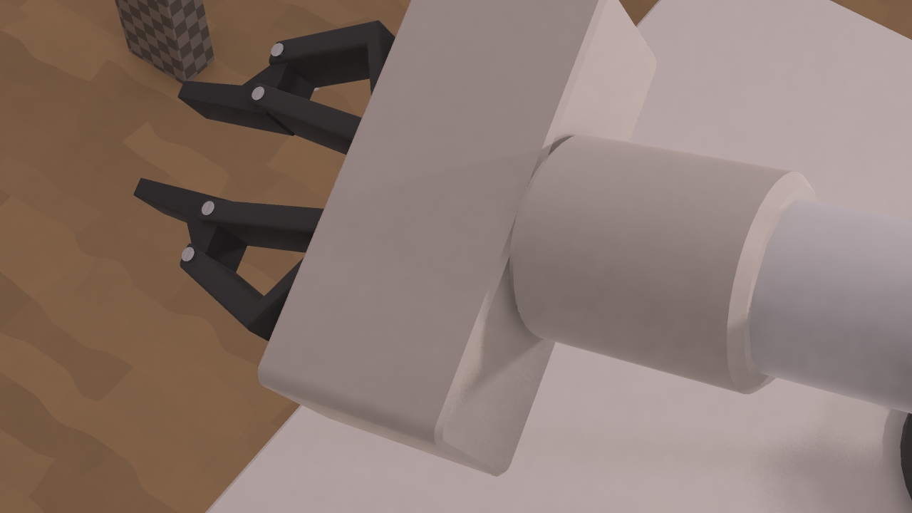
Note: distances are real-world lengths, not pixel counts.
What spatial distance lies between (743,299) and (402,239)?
3.65 inches

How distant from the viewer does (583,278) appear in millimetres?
312

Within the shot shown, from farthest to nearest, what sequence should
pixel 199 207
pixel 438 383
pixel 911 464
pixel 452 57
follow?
pixel 911 464
pixel 199 207
pixel 452 57
pixel 438 383

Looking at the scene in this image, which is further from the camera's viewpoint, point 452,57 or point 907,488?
point 907,488

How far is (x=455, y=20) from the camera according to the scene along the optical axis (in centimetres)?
35.9

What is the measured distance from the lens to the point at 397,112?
35.7cm

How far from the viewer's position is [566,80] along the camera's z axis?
0.336 meters

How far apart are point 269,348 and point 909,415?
43.4 cm

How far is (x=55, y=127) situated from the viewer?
196.9 centimetres

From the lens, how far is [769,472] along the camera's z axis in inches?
26.28

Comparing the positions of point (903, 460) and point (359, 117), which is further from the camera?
point (903, 460)

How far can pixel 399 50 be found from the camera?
1.195 feet

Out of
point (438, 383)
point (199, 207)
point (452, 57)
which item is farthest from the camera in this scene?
point (199, 207)

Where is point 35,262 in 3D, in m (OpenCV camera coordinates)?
(-0.590, 0.009, 1.836)

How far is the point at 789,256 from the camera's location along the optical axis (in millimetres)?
292

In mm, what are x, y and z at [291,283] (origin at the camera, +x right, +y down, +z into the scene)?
(-46, 7, 366)

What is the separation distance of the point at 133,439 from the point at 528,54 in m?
1.443

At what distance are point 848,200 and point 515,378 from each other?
476 mm

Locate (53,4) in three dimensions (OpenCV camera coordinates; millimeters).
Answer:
(-649, -406, 2108)

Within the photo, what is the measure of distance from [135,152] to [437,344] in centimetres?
169.8

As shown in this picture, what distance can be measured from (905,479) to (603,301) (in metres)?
0.410

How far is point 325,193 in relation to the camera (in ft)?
6.268
